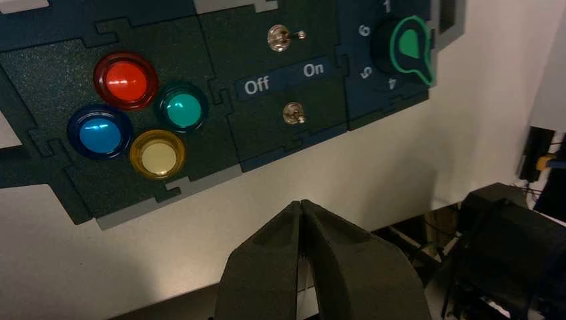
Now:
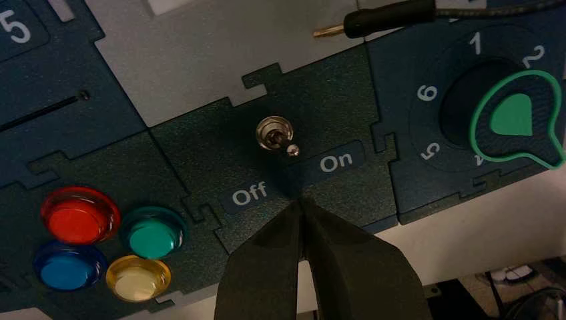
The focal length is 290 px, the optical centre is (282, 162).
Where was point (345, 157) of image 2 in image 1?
[319, 66]
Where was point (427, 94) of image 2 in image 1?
[364, 31]
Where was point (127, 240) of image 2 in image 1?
[160, 110]
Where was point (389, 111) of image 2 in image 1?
[344, 38]
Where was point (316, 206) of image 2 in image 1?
on the gripper
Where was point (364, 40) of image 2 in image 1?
out of view
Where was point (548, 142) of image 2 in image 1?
[425, 65]
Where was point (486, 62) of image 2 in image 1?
[391, 18]
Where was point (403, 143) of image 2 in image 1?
[351, 63]
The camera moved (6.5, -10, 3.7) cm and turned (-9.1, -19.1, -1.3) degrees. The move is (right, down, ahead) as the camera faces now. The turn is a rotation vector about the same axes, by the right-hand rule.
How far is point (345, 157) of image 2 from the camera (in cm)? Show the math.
Match in image 1: (319, 66)
Lens distortion: small
With the camera's turn undone = (319, 66) rotated by (9.1, 19.1, 1.3) degrees = (437, -1)
Shift in y = -1 - 157 = -158 px
Pixels from centre = -1 - 162 = -163 px
Depth = (focal length * move down - pixels from centre * move ahead) / shift = (290 * (-10) - (-163) * 3.7) / (-158) = (-2900 - (-603.1)) / (-158) = -2296.9 / (-158) = 14.5 cm
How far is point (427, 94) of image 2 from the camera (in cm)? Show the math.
Match in image 1: (364, 31)
Lens distortion: small
With the camera's turn undone = (364, 31) rotated by (9.1, 19.1, 1.3) degrees = (506, -58)
Shift in y = -58 - 94 = -152 px
Pixels from centre = -58 - 162 = -220 px
Depth = (focal length * move down - pixels from centre * move ahead) / shift = (290 * (-10) - (-220) * 3.7) / (-152) = (-2900 - (-814)) / (-152) = -2086 / (-152) = 13.7 cm
